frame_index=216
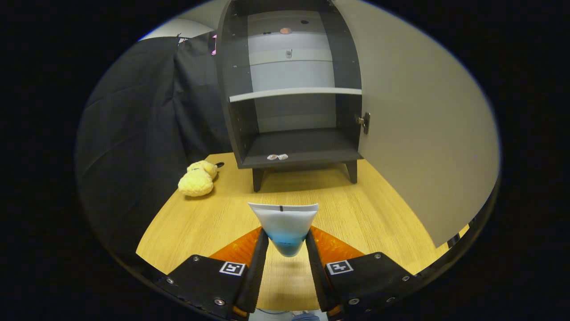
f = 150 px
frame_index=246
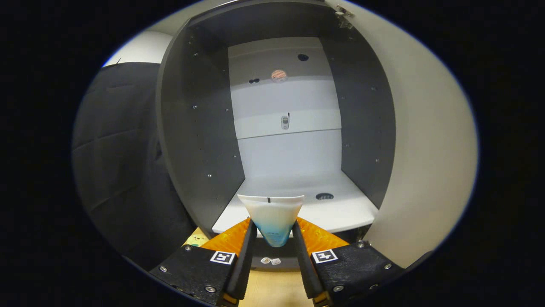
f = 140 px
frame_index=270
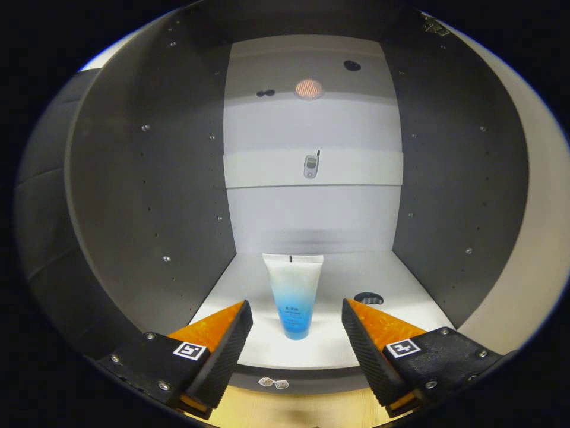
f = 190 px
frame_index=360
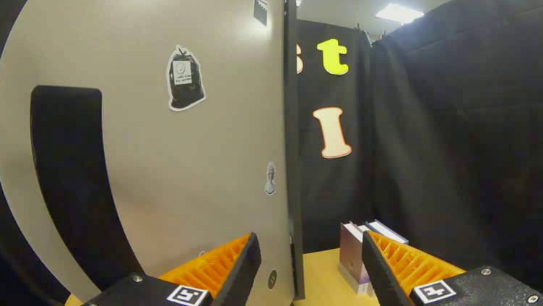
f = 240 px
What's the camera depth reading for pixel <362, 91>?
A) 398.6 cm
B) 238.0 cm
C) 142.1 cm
C) 142.1 cm

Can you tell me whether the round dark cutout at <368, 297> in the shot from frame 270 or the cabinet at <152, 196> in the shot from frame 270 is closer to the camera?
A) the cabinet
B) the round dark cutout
A) the cabinet

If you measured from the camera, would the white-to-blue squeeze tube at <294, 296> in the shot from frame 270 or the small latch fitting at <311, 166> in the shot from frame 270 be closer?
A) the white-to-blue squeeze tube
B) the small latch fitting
A) the white-to-blue squeeze tube

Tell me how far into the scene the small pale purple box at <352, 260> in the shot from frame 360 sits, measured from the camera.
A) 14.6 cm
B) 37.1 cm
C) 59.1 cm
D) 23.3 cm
C) 59.1 cm

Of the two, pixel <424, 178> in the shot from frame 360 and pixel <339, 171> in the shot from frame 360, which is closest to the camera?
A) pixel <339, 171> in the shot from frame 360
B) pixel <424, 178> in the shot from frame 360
B) pixel <424, 178> in the shot from frame 360

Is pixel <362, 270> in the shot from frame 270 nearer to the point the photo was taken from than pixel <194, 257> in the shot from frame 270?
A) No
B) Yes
A) No

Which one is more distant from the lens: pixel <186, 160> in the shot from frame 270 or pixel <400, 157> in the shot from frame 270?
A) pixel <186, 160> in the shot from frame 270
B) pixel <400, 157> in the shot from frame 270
B) pixel <400, 157> in the shot from frame 270

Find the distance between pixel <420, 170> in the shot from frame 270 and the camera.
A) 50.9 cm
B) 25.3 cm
B) 25.3 cm

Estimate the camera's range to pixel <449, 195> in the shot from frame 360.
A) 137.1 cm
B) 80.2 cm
B) 80.2 cm

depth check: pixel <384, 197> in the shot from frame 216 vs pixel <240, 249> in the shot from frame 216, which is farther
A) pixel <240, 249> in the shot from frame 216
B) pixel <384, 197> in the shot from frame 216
B) pixel <384, 197> in the shot from frame 216

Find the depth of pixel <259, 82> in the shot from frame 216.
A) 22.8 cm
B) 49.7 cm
B) 49.7 cm

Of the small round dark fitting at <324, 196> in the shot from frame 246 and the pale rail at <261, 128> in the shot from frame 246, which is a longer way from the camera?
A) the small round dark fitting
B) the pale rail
B) the pale rail

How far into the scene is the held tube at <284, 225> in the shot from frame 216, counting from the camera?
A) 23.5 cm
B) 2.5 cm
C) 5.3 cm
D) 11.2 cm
D) 11.2 cm

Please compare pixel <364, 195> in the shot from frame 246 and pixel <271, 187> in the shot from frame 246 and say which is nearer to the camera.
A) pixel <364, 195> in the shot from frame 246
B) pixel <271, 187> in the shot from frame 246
A) pixel <364, 195> in the shot from frame 246

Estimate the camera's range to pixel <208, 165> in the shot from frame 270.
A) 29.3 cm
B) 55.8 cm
A) 29.3 cm

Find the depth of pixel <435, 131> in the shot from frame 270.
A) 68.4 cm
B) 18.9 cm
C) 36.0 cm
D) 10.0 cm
B) 18.9 cm

